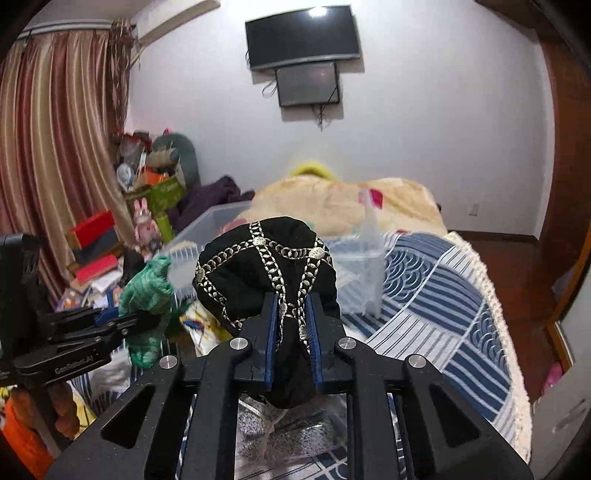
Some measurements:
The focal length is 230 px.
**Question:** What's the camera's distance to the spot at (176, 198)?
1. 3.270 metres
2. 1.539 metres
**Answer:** 2.

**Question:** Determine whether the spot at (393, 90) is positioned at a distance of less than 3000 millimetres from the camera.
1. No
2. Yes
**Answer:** 2.

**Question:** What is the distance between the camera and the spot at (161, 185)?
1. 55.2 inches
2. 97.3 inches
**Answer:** 1.

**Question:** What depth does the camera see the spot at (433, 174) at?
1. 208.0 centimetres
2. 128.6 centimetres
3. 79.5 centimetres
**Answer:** 2.

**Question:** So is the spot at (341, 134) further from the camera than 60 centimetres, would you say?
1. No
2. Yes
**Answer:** 2.

